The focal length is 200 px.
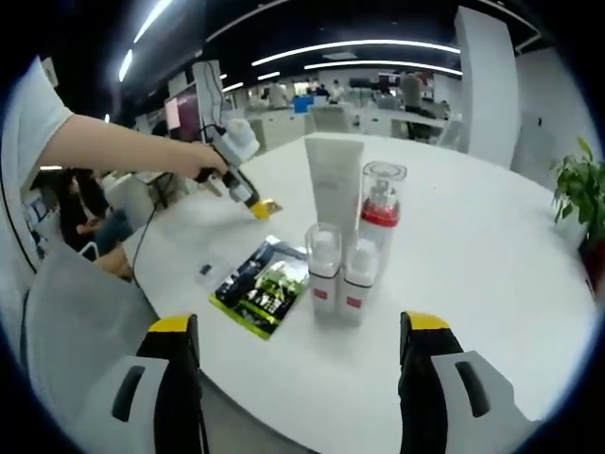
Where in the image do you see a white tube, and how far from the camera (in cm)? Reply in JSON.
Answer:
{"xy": [333, 184], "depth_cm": 19.5}

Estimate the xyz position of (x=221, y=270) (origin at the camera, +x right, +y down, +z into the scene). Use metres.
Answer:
(-0.132, 0.072, 0.318)

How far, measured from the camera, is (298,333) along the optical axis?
217 millimetres

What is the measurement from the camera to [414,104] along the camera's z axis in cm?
288.3

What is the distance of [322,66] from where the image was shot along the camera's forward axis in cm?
385.4

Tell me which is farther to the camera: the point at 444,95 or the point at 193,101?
the point at 444,95

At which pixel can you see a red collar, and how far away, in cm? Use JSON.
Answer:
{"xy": [380, 217], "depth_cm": 17.1}

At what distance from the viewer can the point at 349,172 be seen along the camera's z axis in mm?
180

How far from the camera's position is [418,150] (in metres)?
0.75

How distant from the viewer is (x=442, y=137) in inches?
49.68

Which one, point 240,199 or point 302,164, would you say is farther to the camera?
point 302,164

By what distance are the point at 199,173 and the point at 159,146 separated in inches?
3.93

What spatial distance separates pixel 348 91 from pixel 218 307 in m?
5.33

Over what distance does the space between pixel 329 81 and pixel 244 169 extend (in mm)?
4914

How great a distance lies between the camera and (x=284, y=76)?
4055mm

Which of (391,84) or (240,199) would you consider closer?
(240,199)

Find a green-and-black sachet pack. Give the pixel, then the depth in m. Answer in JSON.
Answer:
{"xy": [260, 287], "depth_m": 0.277}

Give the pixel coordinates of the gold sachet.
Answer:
(268, 205)

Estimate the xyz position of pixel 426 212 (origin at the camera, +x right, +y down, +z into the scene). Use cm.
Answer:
(28.0, -3.4, 37.6)

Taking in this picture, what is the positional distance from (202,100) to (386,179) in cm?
66.2

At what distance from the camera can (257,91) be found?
4.27m
